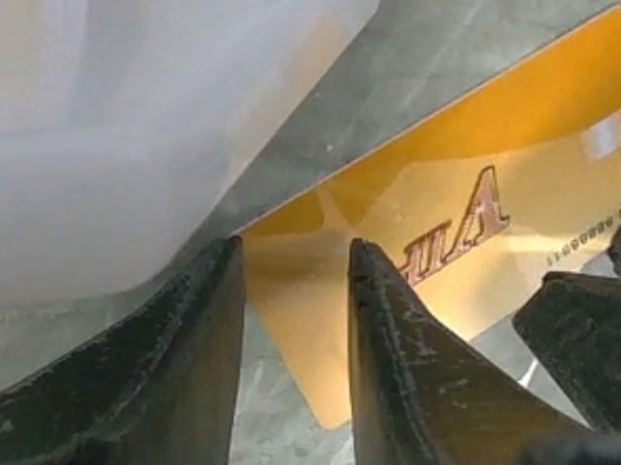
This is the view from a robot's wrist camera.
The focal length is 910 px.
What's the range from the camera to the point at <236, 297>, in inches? Approximately 5.7 inches.
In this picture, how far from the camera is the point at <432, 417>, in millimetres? It's about 79 millimetres away.
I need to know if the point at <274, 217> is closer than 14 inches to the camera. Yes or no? yes
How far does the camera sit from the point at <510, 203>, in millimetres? Estimated at 175 millimetres.
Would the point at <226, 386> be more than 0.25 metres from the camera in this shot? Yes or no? no
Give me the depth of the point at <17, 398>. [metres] Maybe 0.085 metres.
